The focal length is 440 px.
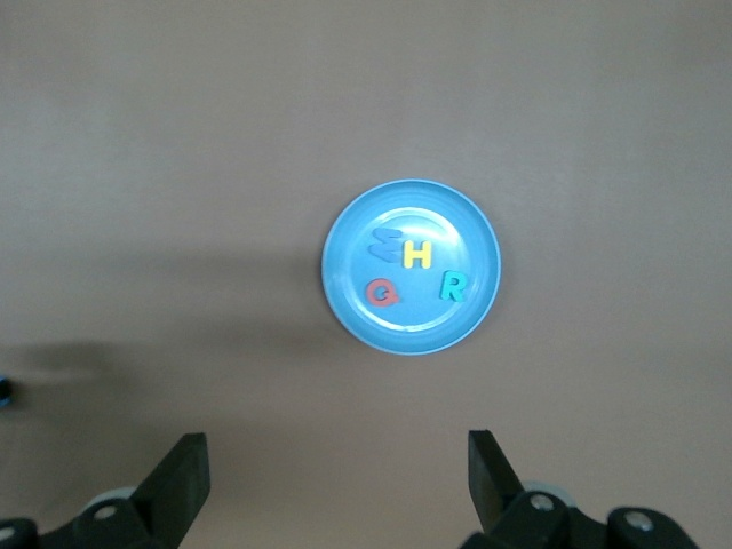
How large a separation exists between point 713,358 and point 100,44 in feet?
2.623

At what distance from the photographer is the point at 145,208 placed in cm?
51.6

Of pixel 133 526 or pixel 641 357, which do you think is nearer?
pixel 133 526

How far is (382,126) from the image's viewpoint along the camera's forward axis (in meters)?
0.499

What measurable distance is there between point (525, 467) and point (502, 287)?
0.743 ft

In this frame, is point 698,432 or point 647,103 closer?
point 647,103

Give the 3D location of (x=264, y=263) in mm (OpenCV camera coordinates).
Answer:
(-122, -15, 520)

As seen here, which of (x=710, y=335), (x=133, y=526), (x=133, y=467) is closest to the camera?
(x=133, y=526)

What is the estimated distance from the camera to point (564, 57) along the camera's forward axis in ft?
1.592

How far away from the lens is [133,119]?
1.654 ft

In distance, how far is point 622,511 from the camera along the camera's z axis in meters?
0.099

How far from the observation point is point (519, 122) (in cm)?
49.5

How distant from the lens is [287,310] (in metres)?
0.526

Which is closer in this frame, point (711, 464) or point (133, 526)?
point (133, 526)

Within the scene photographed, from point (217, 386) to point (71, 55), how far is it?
41.6cm

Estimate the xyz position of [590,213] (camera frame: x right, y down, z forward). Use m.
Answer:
(0.255, -0.072, 0.505)

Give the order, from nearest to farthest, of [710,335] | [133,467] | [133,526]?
1. [133,526]
2. [710,335]
3. [133,467]

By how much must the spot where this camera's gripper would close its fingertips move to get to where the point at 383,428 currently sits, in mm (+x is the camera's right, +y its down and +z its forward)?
(30, 126, 377)

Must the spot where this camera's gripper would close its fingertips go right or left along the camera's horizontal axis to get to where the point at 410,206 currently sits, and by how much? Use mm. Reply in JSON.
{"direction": "right", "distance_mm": 58}

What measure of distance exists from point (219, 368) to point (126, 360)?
0.378 ft

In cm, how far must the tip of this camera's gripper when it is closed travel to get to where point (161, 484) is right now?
6.5

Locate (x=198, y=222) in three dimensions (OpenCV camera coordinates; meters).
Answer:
(-0.199, -0.063, 0.516)

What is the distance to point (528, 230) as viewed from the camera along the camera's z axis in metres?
0.509

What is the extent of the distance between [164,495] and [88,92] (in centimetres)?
54.0

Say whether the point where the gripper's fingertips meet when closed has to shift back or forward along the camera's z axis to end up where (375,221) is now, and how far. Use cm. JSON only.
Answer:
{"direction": "forward", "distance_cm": 34.1}

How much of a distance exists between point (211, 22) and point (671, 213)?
56.5 cm

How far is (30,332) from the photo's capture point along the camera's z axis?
0.537 metres
